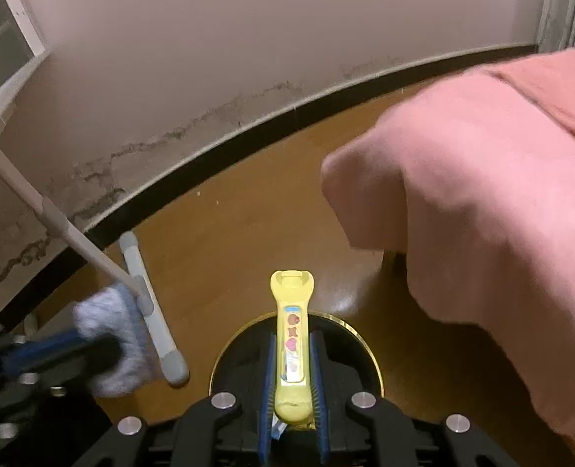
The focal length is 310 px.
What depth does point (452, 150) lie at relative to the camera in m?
0.303

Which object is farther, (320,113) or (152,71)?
(320,113)

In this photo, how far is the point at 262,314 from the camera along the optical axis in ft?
2.289

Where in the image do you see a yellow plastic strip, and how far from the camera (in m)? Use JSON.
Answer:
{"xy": [292, 336], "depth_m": 0.121}

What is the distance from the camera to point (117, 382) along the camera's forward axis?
0.107 metres

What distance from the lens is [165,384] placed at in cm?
62.2

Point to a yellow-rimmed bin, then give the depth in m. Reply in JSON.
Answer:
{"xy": [364, 351], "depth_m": 0.387}

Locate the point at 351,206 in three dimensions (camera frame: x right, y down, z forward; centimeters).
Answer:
(9.5, -4.1, 44.5)

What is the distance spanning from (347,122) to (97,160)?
33.35 inches

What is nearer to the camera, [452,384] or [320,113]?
[452,384]

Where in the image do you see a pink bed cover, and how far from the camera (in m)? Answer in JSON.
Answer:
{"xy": [540, 242], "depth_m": 0.227}

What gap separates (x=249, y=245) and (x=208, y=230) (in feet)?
0.478

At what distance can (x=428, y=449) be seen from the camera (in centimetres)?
5.5

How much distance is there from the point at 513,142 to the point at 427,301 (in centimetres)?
26.4

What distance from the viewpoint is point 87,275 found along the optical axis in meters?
0.871

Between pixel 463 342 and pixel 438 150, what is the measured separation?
0.489 metres

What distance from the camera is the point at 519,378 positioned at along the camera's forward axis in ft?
1.623

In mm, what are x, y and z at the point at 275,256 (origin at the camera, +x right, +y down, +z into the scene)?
(-30, 58, 782)

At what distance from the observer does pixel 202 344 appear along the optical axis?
2.202 feet
